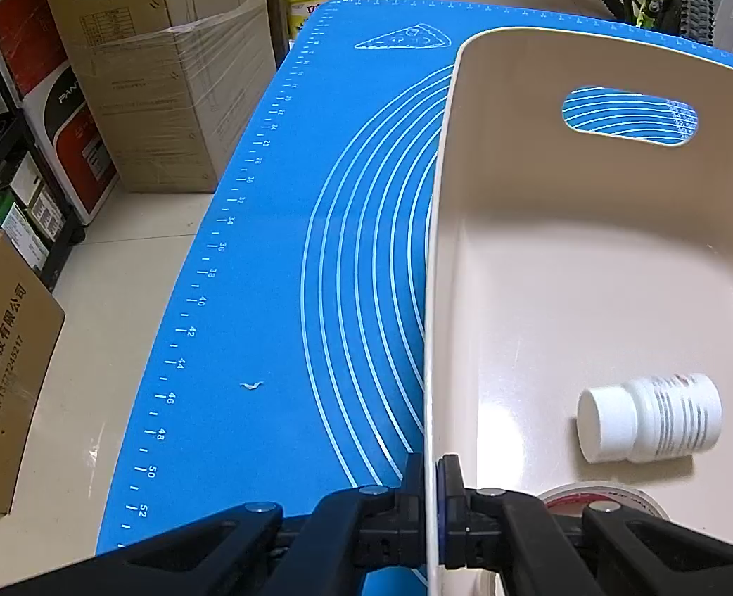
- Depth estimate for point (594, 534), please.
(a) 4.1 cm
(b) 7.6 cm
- (b)
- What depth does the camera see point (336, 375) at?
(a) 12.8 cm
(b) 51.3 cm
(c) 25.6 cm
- (c)
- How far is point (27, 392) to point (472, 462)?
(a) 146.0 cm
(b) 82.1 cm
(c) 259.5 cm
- (b)
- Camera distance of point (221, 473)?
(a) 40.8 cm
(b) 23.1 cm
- (b)
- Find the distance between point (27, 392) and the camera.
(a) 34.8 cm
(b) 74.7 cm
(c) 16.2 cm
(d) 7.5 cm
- (b)
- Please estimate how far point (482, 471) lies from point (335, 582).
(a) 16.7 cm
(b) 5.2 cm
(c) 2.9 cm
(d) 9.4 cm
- (a)
